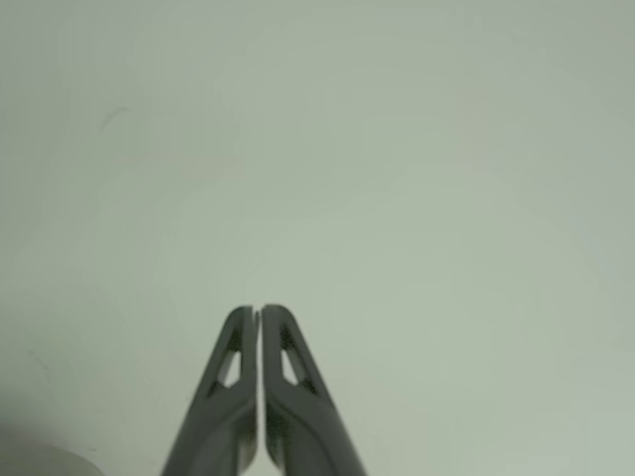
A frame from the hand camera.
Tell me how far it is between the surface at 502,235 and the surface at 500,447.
40.0 cm.
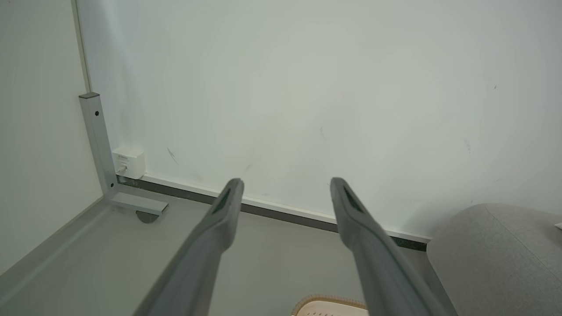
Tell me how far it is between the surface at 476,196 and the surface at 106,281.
111.1 cm.
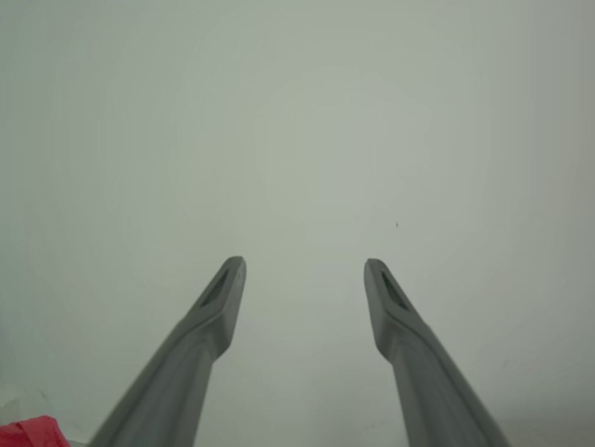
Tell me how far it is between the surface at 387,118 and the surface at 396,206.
14.1 cm.
